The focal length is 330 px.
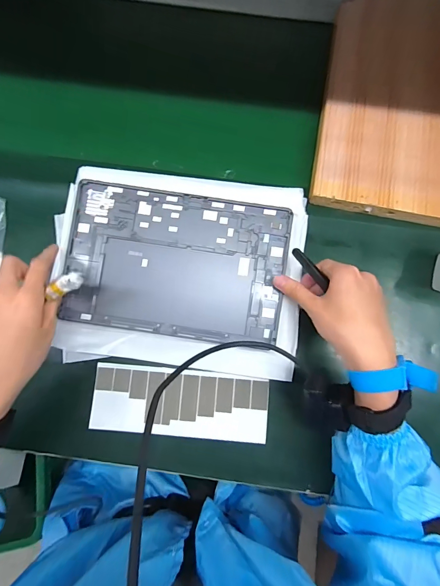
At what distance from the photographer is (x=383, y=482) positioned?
0.296 m

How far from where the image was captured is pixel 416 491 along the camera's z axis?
0.309m

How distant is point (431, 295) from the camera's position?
1.422 ft

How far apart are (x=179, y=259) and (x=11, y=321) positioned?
0.180 meters

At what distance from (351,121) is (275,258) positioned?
236 millimetres

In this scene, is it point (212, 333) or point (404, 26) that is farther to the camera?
point (404, 26)

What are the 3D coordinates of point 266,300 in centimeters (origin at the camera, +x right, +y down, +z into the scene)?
(5.5, 0.9, 38.7)

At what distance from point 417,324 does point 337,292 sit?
180 millimetres

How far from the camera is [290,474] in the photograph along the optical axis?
0.396 metres

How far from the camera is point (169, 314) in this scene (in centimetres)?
38.5

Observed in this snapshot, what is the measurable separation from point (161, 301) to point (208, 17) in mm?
599

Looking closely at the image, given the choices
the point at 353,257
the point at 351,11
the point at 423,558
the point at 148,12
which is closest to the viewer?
the point at 423,558

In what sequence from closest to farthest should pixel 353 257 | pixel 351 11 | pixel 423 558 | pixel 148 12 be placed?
pixel 423 558 < pixel 353 257 < pixel 351 11 < pixel 148 12

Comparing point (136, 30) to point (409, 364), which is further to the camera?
point (136, 30)

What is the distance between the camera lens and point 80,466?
1.844ft

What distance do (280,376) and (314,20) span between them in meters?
0.637

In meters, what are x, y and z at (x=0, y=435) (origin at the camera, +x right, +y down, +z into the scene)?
(-0.198, 0.128, 0.295)

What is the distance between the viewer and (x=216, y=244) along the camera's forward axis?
1.280 ft

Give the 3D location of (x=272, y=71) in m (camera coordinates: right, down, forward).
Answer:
(0.107, -0.453, 0.670)

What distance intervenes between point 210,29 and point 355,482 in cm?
79.2

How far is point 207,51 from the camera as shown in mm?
670

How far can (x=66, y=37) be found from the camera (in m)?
0.582

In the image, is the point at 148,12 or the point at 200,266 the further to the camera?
the point at 148,12
